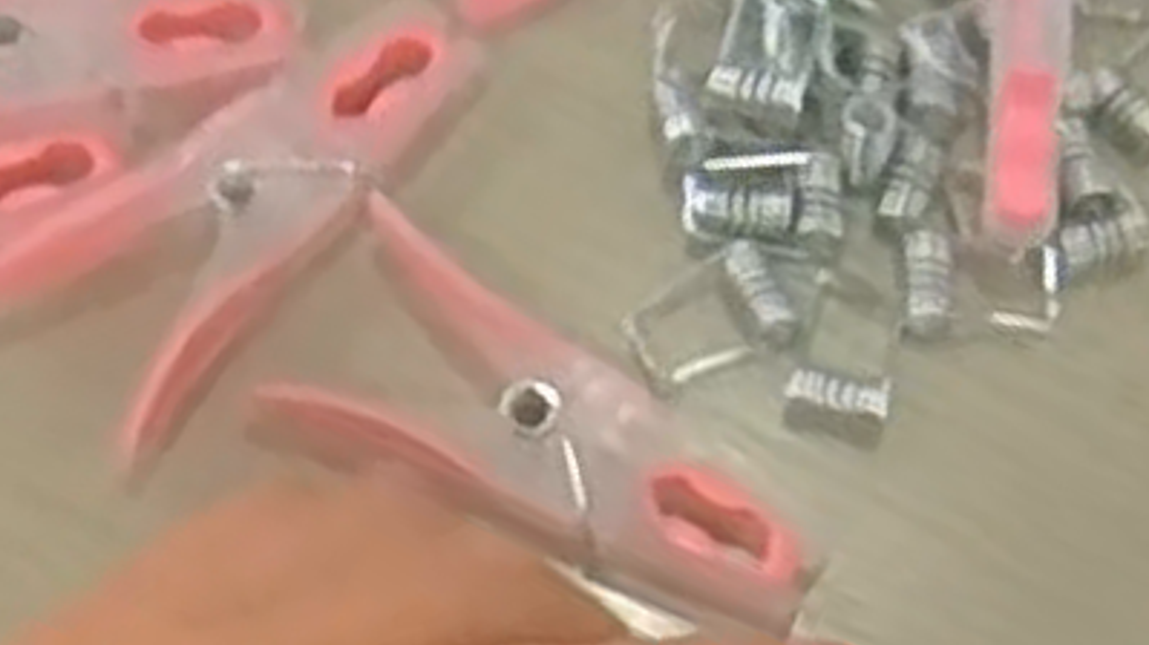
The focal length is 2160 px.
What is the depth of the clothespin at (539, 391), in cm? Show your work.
Edge pixels: (370, 197), (783, 631)
True size ≈ 8.3 cm
Apparent size = √((783 − 370)² + (631 − 197)²) = 599 px
Distance = focal length × true size ÷ apparent size = 2160 × 8.3 ÷ 599 = 29.9 cm
